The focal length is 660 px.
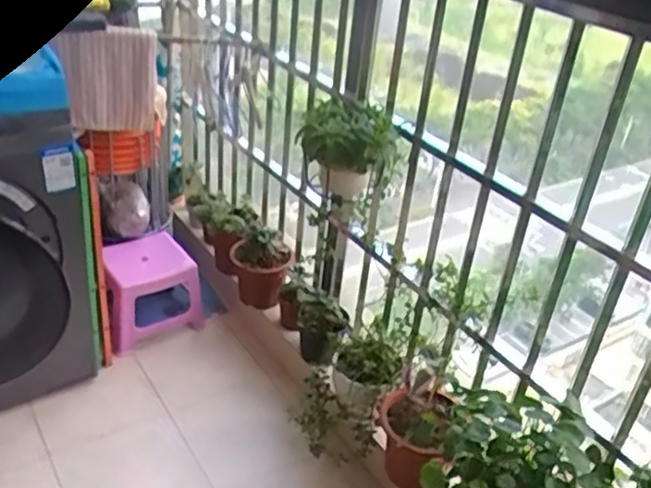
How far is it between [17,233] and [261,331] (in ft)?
2.58

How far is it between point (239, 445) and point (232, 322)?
1.488ft

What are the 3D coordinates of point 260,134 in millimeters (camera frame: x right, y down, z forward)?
(-185, -311, 1887)

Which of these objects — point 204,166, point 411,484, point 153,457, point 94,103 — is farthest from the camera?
point 204,166

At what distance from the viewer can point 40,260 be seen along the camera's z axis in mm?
1378

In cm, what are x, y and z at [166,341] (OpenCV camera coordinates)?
(-47.1, 29.0, 197.5)

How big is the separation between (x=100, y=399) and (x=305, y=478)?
0.58m

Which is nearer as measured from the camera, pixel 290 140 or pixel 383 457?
pixel 383 457

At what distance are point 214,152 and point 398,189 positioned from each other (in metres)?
0.99

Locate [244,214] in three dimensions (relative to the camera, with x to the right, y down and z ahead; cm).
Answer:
(-25.3, -9.1, 207.7)

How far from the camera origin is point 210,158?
2308 mm

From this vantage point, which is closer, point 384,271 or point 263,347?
point 384,271

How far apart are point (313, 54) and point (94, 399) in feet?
3.45

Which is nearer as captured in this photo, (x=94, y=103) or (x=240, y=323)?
(x=94, y=103)

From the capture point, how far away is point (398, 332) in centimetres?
155.8

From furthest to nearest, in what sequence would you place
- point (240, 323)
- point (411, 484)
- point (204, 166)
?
point (204, 166)
point (240, 323)
point (411, 484)

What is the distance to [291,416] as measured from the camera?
1677 mm

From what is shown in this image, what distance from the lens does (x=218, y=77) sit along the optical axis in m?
2.04

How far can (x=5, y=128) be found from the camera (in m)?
1.37

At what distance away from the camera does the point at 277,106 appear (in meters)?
1.83

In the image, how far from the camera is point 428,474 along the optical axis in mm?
1155

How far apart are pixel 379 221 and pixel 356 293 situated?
0.26m

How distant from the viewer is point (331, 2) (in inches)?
62.13
